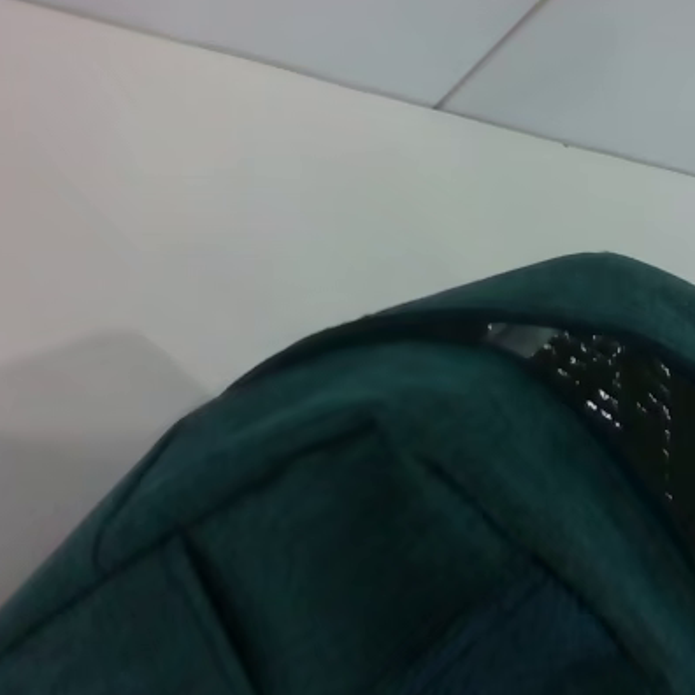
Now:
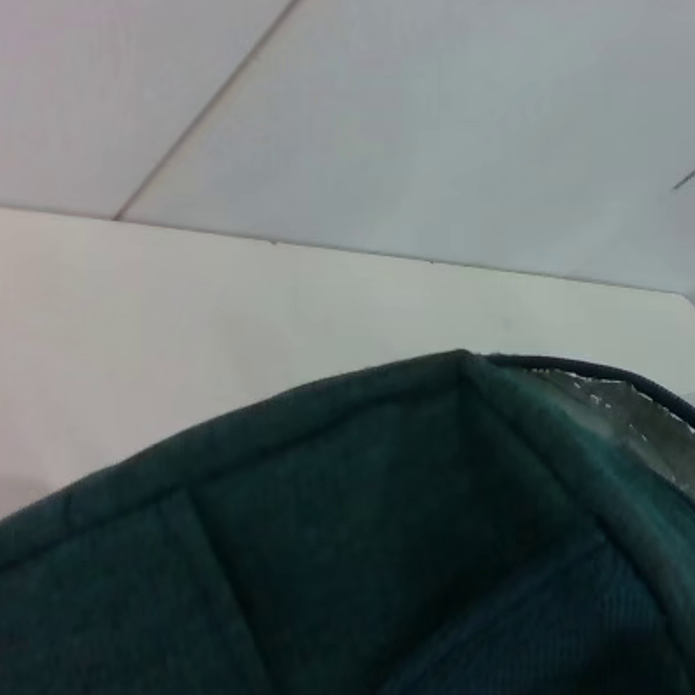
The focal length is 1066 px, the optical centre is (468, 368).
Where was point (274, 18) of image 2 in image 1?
out of view
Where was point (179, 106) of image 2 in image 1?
[514, 1]
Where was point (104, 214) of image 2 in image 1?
[427, 103]
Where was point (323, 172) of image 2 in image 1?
[626, 78]
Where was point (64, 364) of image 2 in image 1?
[386, 235]
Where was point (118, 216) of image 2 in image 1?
[437, 106]
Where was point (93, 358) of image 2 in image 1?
[410, 234]
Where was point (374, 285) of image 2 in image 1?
[651, 197]
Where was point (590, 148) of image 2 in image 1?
out of view
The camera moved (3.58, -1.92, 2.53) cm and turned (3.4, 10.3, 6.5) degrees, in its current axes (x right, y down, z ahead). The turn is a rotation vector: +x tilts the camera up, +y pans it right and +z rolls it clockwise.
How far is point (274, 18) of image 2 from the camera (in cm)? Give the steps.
Match in image 1: out of view, so can't triangulate
Depth by eye ≈ 40.3 cm
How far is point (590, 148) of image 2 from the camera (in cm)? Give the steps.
Match in image 1: out of view, so can't triangulate
Depth by eye ≈ 61.0 cm
